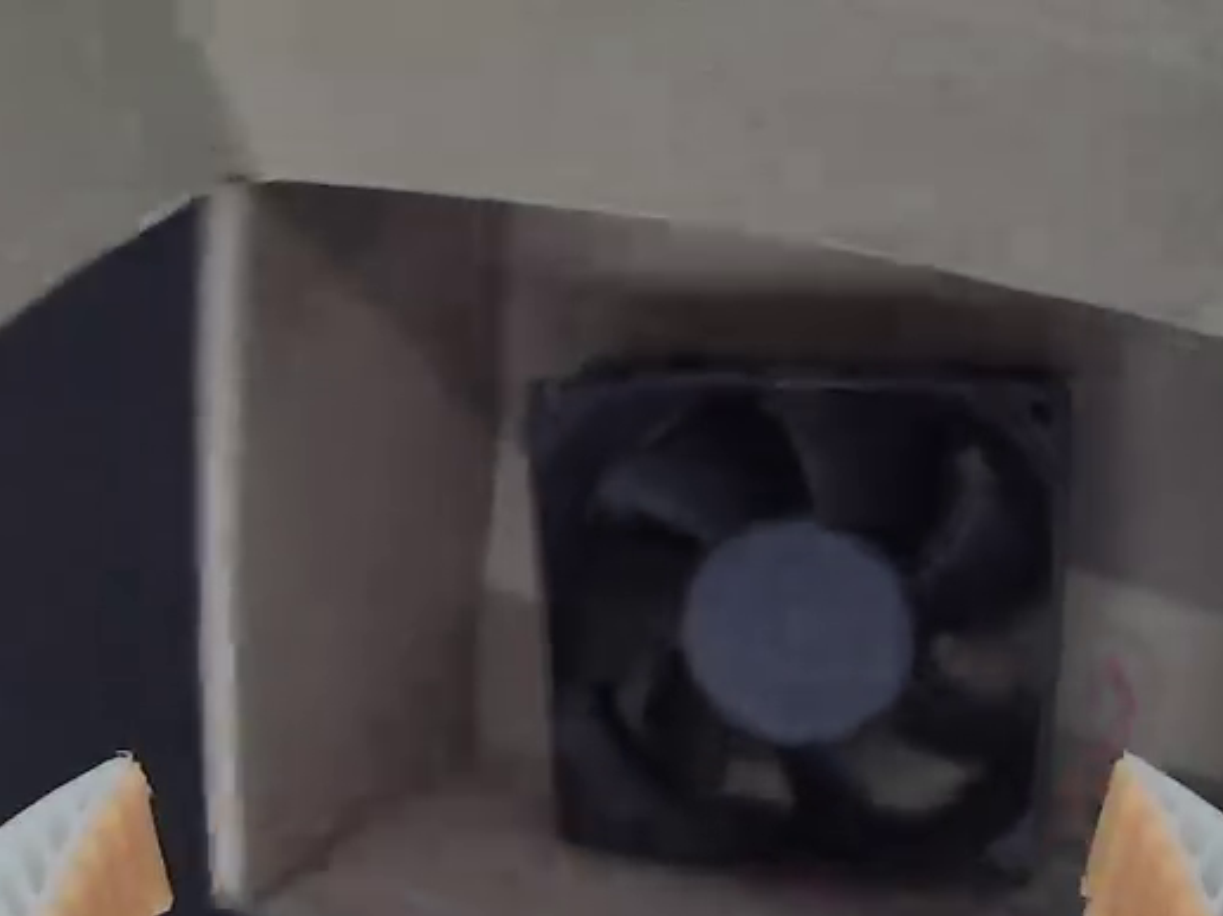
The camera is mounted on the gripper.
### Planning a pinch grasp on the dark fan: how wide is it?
3.6 inches.

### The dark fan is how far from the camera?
8.3 inches.

